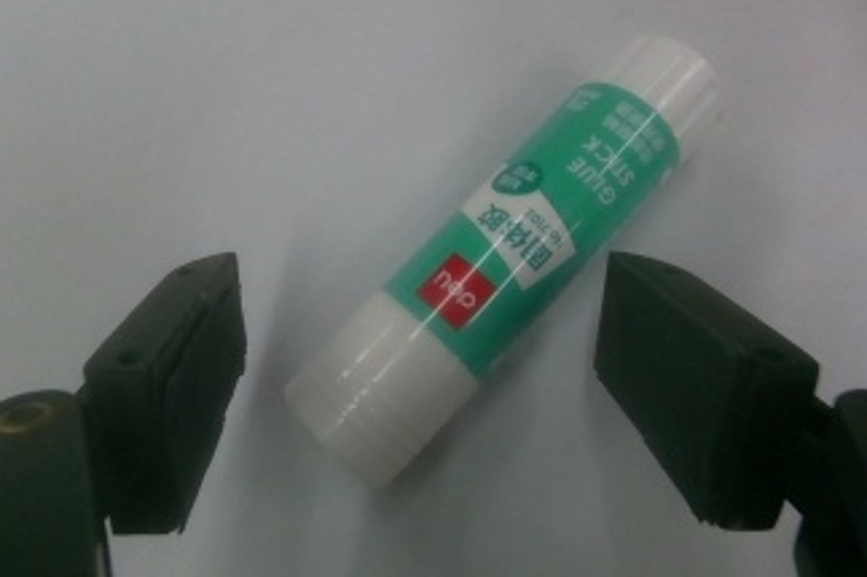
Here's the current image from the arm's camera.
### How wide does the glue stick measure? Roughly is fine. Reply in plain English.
1 inch

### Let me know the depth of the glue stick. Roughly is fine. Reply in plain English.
Somewhere near 4 inches.

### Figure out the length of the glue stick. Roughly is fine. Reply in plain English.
It's about 4 inches long.

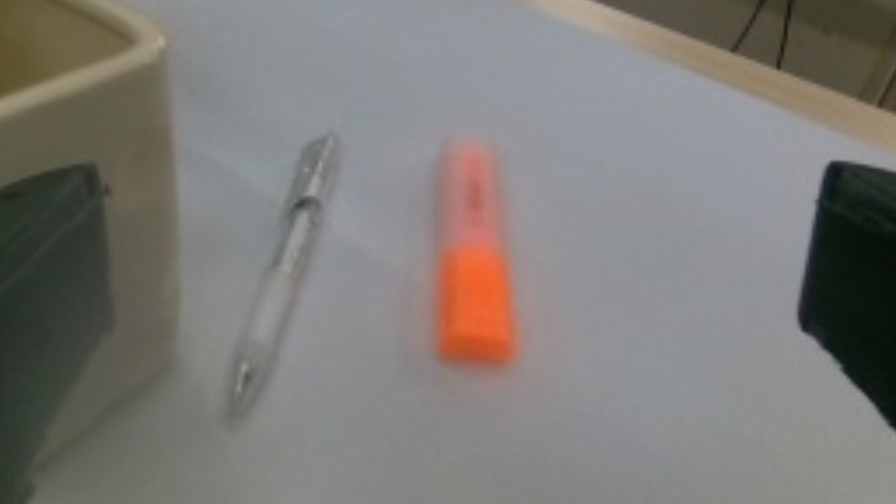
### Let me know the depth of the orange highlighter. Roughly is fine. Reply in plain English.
Somewhere near 9 inches.

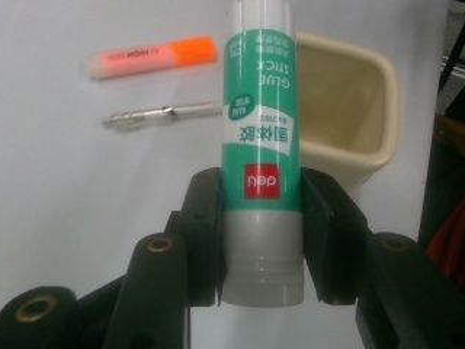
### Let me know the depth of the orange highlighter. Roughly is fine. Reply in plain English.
Somewhere near 12 inches.

